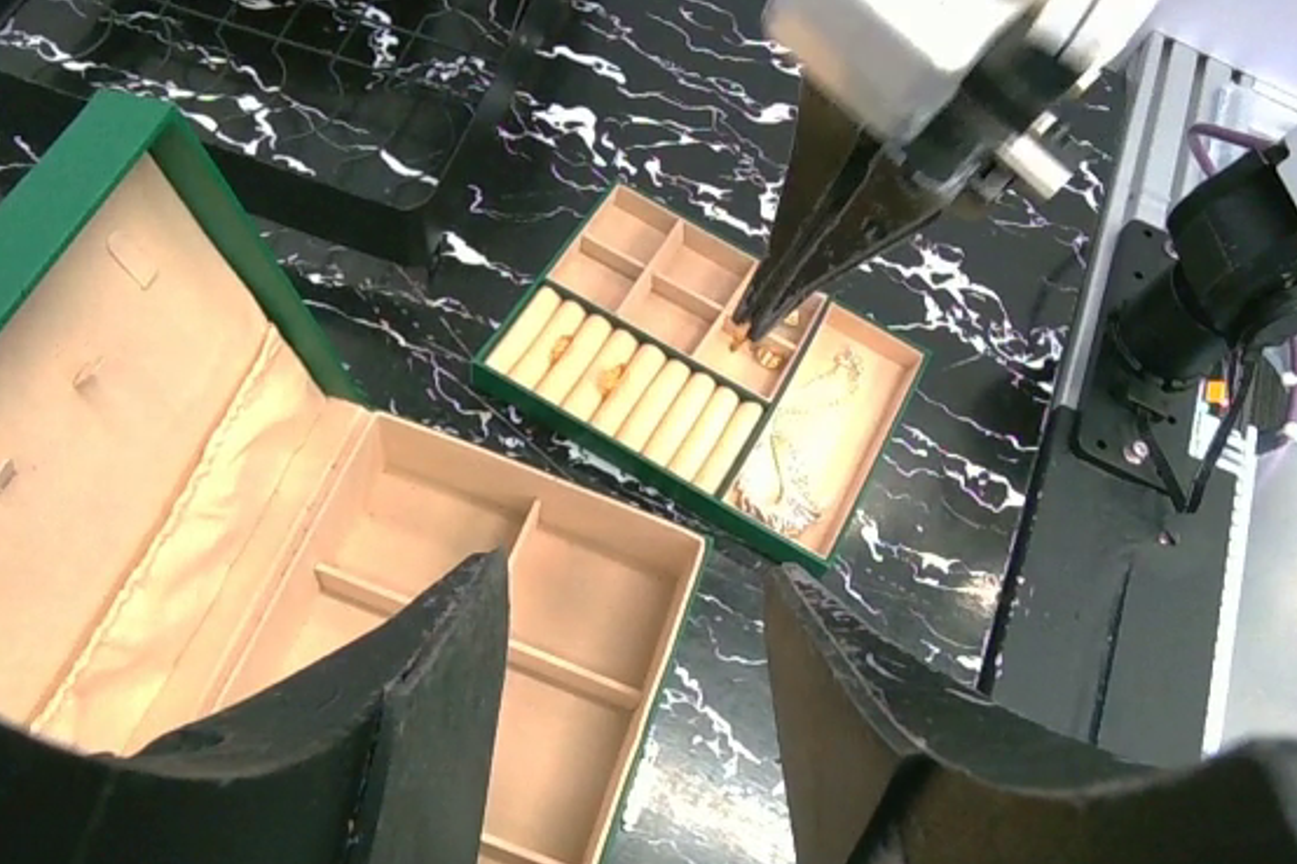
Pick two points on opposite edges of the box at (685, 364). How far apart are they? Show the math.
True size: about 21.3 cm
Opposite edges: (539, 283), (872, 468)
Size in pixels = sqrt((872 - 539)^2 + (468 - 283)^2) = 381 px
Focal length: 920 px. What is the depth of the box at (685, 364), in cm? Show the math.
Distance = focal length * true size / size in pixels = 920 * 21.3 / 381 = 51.4 cm
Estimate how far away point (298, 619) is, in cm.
41.9
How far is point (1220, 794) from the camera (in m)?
0.037
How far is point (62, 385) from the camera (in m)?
0.283
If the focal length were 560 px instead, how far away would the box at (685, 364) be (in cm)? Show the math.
Distance = focal length * true size / size in pixels = 560 * 21.3 / 381 = 31.3 cm
